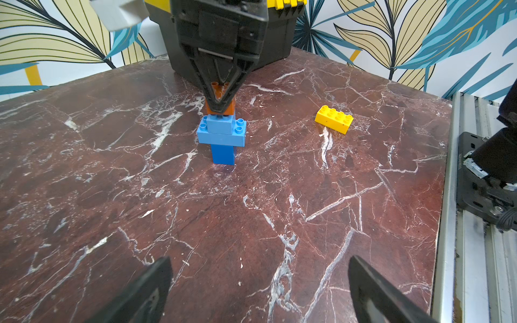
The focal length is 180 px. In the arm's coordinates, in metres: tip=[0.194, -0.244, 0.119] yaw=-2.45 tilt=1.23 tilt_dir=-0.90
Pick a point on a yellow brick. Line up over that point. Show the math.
Yellow brick: pixel (336, 120)
Where the gripper would land: (249, 300)
Offset right in the picture ≈ 0.156 m
Offset up in the picture ≈ 0.259 m
Picture right, in the arm's axes = (cos(yaw), sin(yaw)) = (cos(-2.45), sin(-2.45)) = (-0.770, -0.638)
Picture up, in the arm's axes = (-sin(yaw), cos(yaw)) = (0.638, -0.770)
Move = offset right * picture right + offset up * picture up = 0.156 * (-0.770, -0.638) + 0.259 * (0.638, -0.770) = (0.045, -0.299) m
Target = tip + move = (0.194, -0.244) + (0.045, -0.299) = (0.239, -0.543) m
Distance to move = sqrt(0.045^2 + (-0.299)^2) = 0.302 m
Lined up before moving (within 0.02 m)? 0.302 >= 0.02, so no
